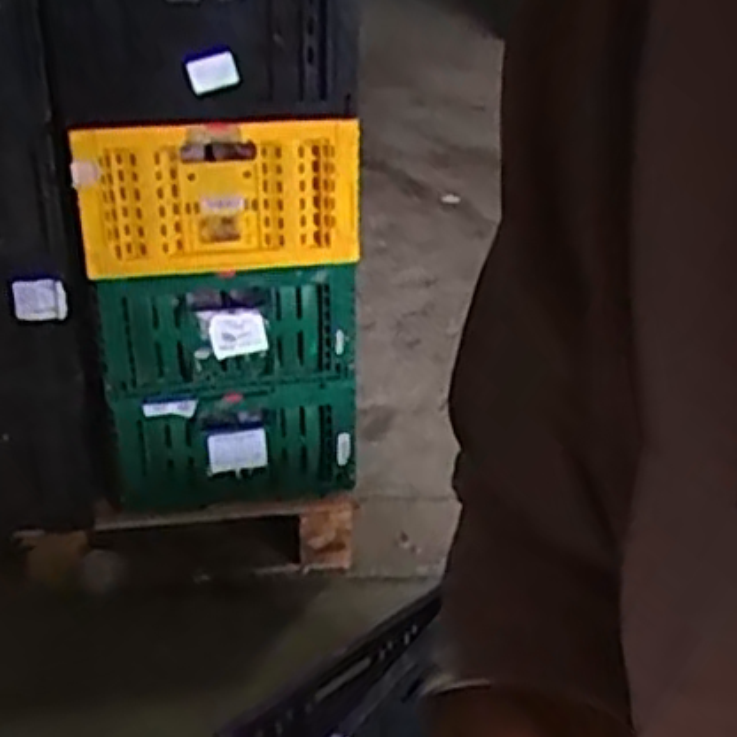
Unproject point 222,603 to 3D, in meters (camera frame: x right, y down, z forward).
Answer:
(-0.218, 0.349, 1.570)

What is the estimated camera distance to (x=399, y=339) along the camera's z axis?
2.185 metres

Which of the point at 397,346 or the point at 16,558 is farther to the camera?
the point at 397,346

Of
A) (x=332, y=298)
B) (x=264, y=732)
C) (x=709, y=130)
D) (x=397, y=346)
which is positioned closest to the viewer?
(x=709, y=130)

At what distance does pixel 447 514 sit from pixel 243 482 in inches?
15.82

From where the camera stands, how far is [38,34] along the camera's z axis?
1.105 meters

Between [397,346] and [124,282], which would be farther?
[397,346]

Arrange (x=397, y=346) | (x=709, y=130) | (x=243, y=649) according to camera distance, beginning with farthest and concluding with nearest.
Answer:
(x=397, y=346) → (x=243, y=649) → (x=709, y=130)

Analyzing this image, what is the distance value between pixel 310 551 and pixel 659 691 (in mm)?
1348

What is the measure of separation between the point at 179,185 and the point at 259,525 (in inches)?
22.10

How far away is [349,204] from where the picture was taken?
53.48 inches

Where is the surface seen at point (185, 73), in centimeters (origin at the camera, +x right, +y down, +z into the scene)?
(-20.8, -33.4, 118.9)

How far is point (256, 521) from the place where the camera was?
5.195 feet

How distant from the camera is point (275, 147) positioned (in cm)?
128.7

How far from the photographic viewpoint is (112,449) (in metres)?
1.463

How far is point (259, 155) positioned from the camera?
128.9cm

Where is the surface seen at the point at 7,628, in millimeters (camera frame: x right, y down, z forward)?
(-509, 366, 1485)

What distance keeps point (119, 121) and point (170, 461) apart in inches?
20.44

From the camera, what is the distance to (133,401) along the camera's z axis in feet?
4.689

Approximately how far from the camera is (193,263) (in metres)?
1.348

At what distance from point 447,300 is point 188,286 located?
105.9 centimetres

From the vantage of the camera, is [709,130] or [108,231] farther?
[108,231]

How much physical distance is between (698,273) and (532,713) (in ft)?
0.577
